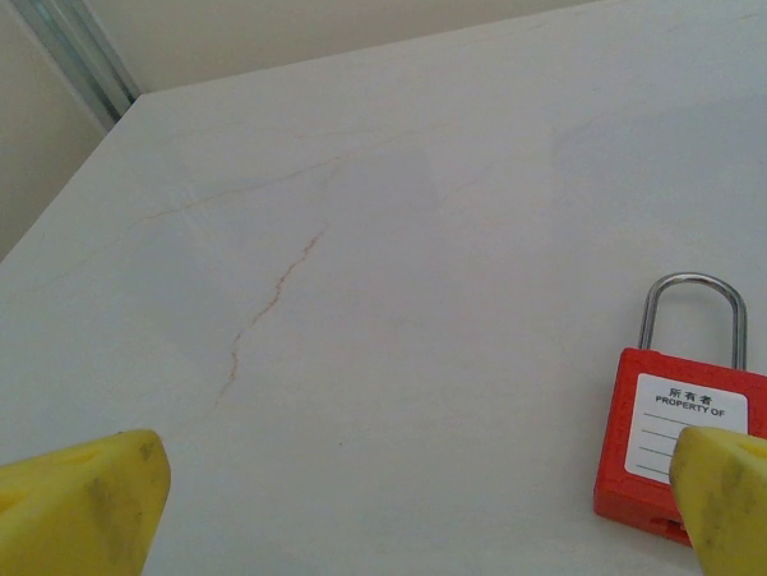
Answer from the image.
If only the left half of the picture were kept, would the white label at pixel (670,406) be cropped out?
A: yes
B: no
A
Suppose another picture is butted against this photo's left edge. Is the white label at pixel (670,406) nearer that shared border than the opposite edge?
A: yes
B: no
B
